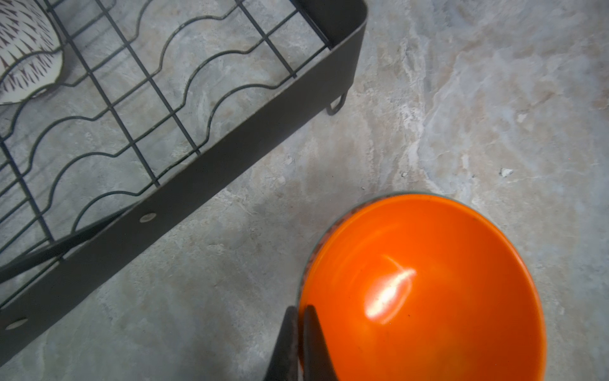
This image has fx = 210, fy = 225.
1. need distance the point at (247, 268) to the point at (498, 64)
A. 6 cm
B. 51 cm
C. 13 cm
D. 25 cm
D.
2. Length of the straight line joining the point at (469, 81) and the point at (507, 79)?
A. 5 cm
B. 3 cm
B.
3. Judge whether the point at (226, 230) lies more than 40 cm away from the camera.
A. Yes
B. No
B.
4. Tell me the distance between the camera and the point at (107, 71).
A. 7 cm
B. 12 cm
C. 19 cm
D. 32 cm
C.
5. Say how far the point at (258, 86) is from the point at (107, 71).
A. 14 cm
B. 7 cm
A.
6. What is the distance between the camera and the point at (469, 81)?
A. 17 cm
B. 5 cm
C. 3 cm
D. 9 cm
A.
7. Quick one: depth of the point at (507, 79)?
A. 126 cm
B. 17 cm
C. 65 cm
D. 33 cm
B.
